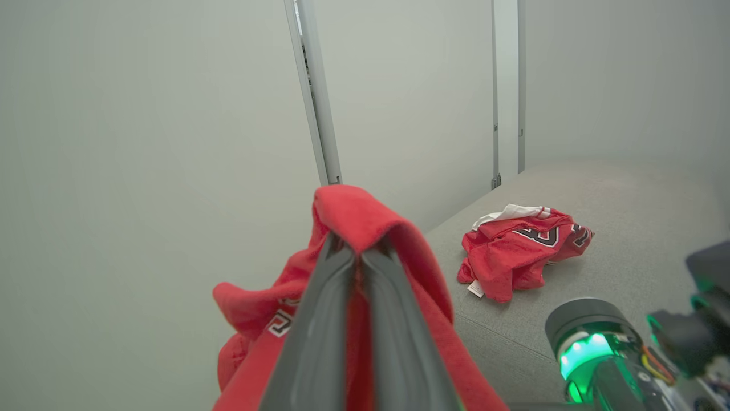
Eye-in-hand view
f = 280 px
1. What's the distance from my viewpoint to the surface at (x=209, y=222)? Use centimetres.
approximately 57.7 cm
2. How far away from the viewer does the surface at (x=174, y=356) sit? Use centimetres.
approximately 55.7 cm
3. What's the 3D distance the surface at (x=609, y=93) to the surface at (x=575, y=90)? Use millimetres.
approximately 113 mm
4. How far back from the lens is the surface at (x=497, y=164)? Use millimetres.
approximately 1472 mm
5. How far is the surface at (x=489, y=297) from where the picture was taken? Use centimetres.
approximately 43.0 cm
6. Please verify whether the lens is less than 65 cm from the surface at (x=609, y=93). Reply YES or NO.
NO
